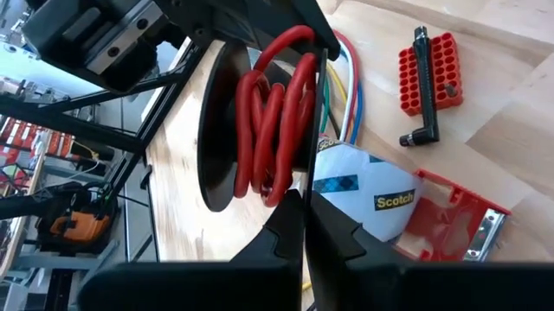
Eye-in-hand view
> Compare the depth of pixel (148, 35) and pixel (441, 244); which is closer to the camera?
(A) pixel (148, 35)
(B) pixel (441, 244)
(A) pixel (148, 35)
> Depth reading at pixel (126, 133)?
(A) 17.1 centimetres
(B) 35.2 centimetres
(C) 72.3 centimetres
(C) 72.3 centimetres
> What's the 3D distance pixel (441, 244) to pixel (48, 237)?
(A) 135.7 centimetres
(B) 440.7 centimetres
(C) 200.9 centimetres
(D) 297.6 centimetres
(D) 297.6 centimetres
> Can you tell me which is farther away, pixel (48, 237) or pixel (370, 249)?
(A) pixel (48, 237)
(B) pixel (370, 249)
(A) pixel (48, 237)
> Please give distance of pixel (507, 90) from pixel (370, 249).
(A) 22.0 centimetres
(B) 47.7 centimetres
(A) 22.0 centimetres
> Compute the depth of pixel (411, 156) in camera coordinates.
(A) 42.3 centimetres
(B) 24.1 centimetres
(B) 24.1 centimetres
